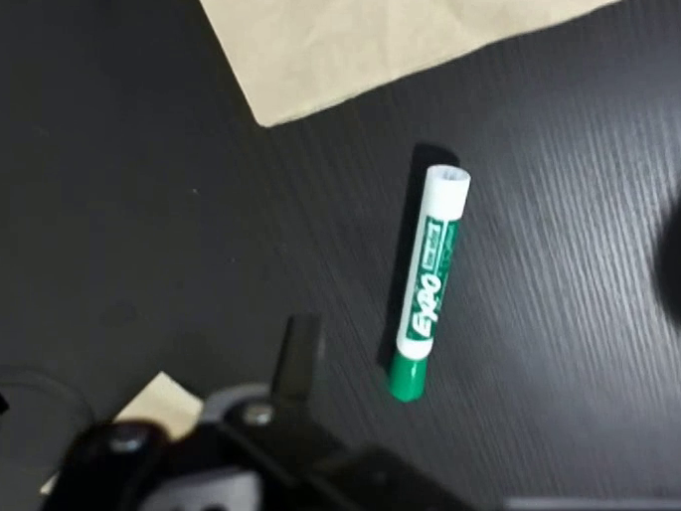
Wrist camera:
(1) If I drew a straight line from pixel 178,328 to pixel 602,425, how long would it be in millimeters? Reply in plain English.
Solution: Estimated: 222 mm.
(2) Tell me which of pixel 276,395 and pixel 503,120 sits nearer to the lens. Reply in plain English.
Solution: Going with pixel 276,395.
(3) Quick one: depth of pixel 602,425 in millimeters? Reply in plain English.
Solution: 374 mm, roughly.
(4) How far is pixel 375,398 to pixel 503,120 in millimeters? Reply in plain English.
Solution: Around 154 mm, point to point.
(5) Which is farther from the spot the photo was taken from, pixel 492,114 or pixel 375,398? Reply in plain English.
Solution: Pixel 375,398 is further.
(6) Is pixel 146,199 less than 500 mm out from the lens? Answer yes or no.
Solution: Yes.
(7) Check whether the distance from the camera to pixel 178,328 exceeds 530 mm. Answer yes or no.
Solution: No.
